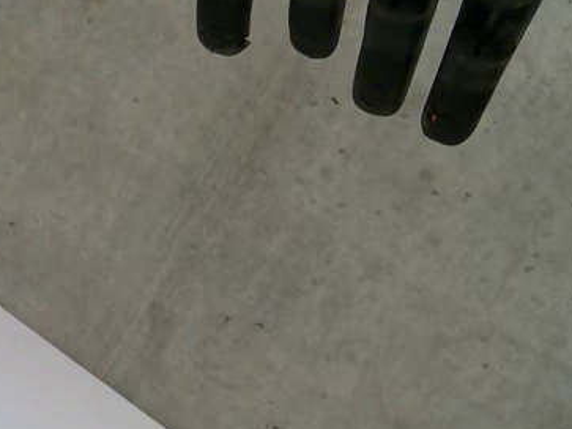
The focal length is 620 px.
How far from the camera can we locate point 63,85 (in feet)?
2.534

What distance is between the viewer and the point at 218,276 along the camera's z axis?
0.721 m

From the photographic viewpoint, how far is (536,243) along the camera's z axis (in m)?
0.669

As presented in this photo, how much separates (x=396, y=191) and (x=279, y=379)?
244 millimetres

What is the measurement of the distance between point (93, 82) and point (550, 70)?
51.1 centimetres

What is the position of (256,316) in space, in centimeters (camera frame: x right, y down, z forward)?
(-3.5, 11.7, 71.1)

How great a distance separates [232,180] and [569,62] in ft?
1.195

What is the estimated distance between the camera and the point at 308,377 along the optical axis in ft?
2.283

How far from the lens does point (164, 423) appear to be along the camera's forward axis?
716 millimetres

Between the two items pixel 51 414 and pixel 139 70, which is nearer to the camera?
pixel 51 414

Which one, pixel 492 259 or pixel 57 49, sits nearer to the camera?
pixel 492 259

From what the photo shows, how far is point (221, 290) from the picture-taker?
72.0 cm

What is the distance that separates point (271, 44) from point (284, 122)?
0.297ft

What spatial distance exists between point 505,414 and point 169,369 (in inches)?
14.54

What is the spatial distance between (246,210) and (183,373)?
0.677 ft

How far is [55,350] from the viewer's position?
0.733m

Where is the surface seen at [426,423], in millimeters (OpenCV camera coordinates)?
(149, 224, 672)

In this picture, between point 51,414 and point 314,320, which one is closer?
point 51,414

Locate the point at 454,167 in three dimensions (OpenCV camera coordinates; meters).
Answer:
(0.174, -0.047, 0.688)

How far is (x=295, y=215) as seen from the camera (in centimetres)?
71.2

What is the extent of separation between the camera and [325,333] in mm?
696
